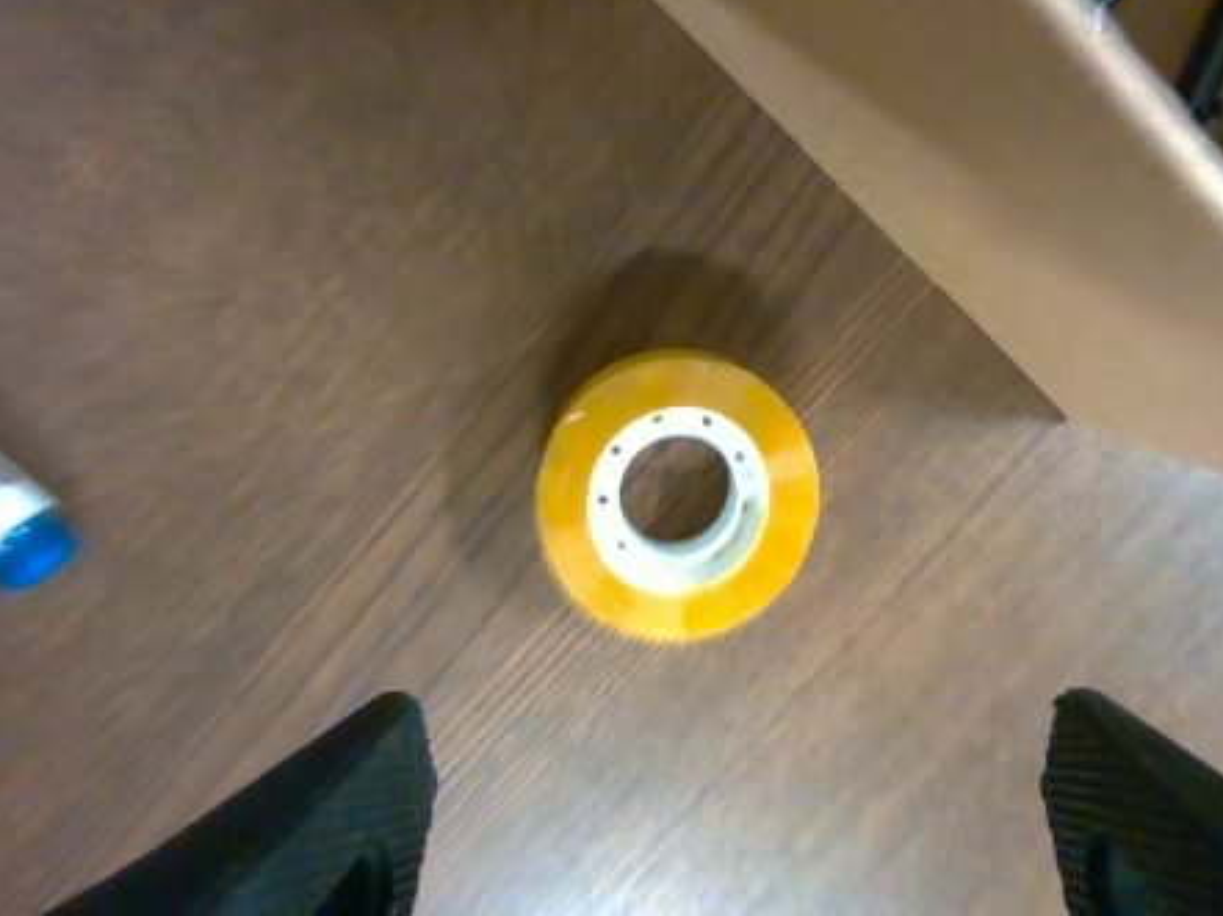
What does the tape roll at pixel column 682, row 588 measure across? About 5.4 cm, judging by the image.
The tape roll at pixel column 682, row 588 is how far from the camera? Looks like 17.6 cm.
